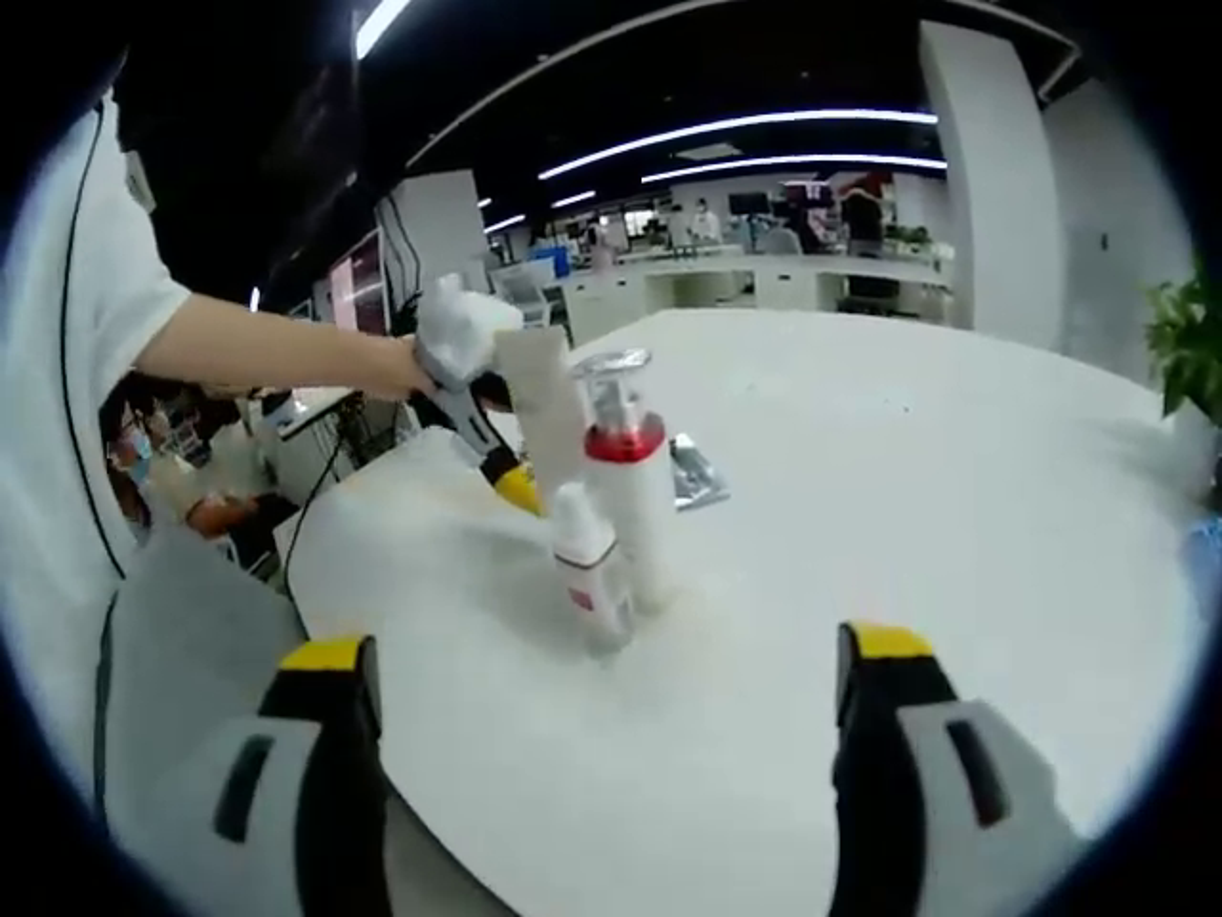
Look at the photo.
<question>How wide does the hand have to open to take the small white bottle seen at (583, 543)?
A: 3.2 cm
B: 1.7 cm
C: 0.9 cm
D: 6.1 cm</question>
<answer>A</answer>
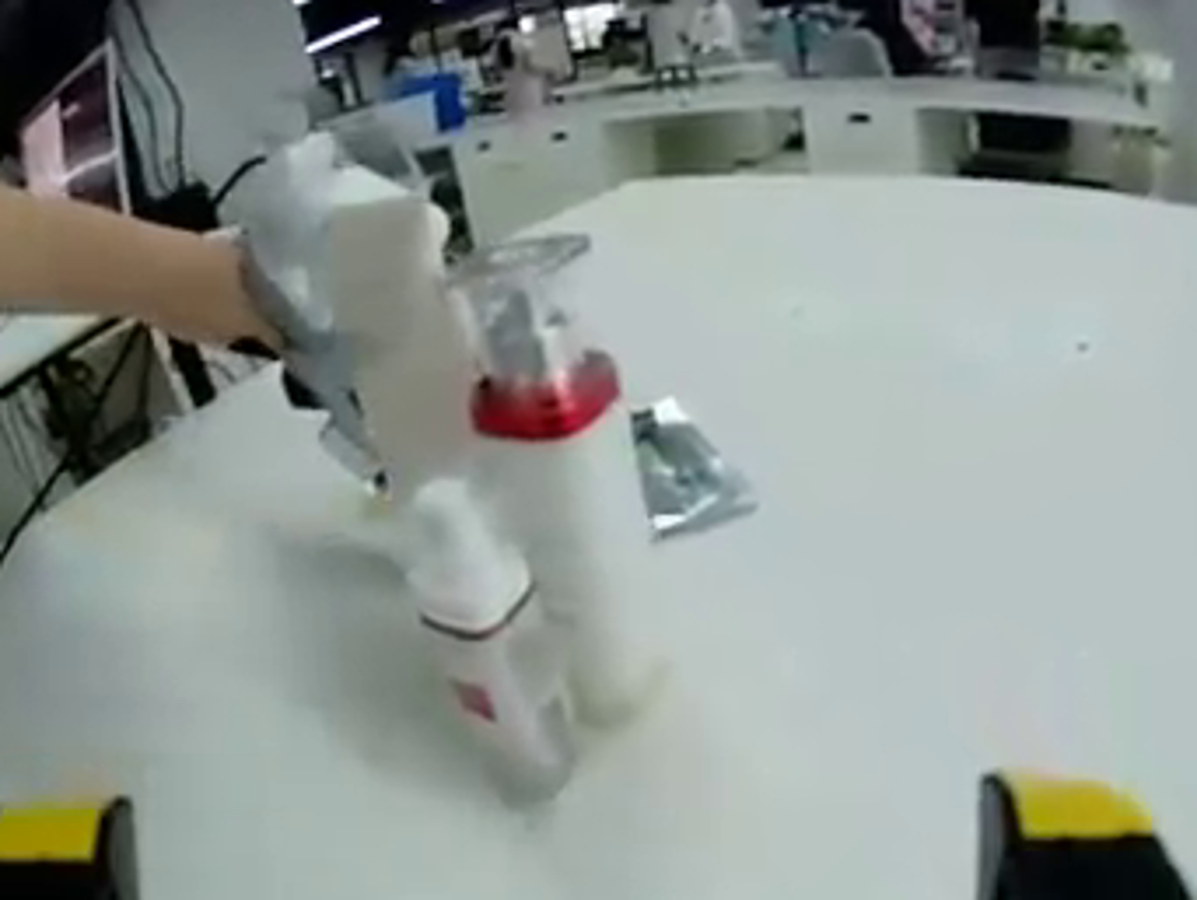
<question>How wide does the hand have to open to take the small bottle seen at (498, 649)?
A: 6.1 cm
B: 3.1 cm</question>
<answer>B</answer>
